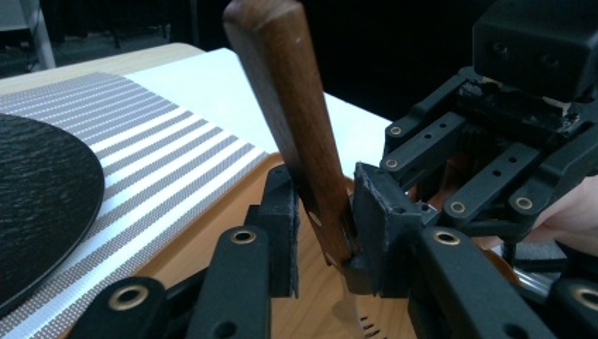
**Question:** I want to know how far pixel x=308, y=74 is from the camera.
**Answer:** I'd estimate 0.072 meters.

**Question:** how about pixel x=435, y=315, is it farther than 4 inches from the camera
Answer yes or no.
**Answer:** No

